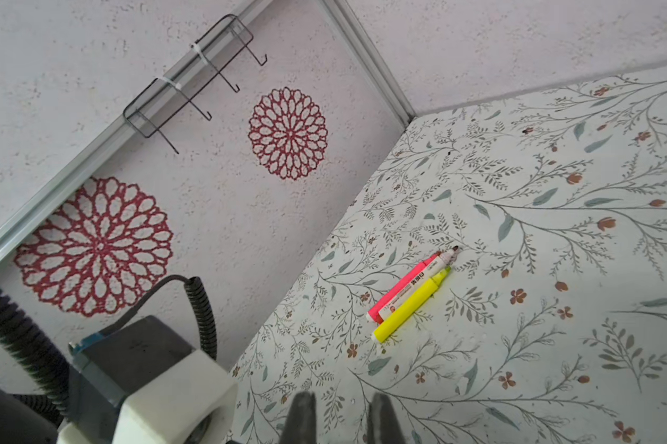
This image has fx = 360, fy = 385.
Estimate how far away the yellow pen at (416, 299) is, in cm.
41.5
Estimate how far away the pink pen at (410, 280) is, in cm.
44.2
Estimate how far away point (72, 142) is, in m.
0.53
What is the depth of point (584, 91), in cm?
48.1
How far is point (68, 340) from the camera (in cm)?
55.1
